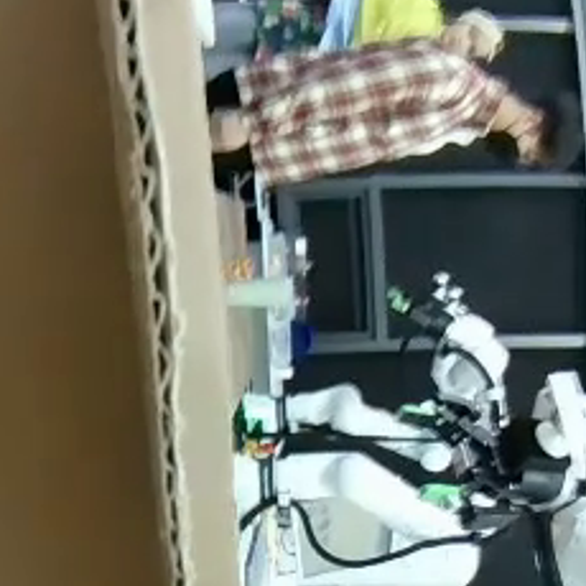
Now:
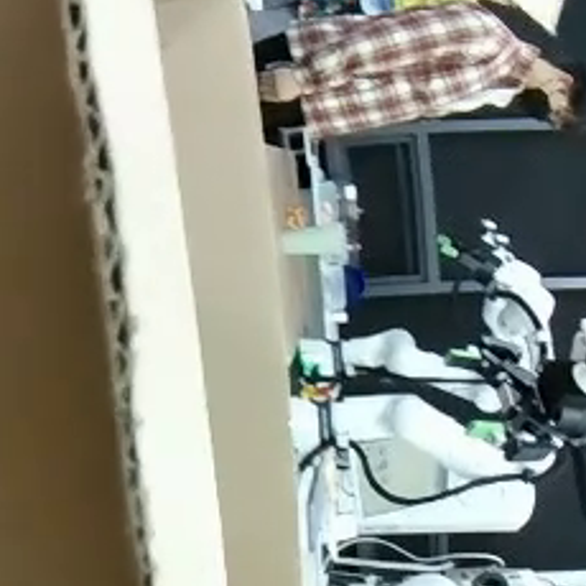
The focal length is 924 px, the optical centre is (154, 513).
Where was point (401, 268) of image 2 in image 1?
[348, 325]
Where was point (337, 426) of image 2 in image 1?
[279, 484]
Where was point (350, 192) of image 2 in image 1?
[299, 245]
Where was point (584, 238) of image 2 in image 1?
[535, 295]
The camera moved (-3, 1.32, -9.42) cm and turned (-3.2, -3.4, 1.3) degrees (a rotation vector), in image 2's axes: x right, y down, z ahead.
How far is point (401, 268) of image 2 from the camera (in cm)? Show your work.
In image 1: (348, 325)
Lens distortion: too large to triangulate
Depth ≈ 472.7 cm
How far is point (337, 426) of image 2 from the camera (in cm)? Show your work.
In image 1: (279, 484)
Lens distortion: small
Without the rotation = (279, 484) rotated by (3.2, 3.4, -1.3) degrees = (335, 428)
Parallax in x = 335 − 337 = -2 px, too small to triangulate
Depth ≈ 241.2 cm
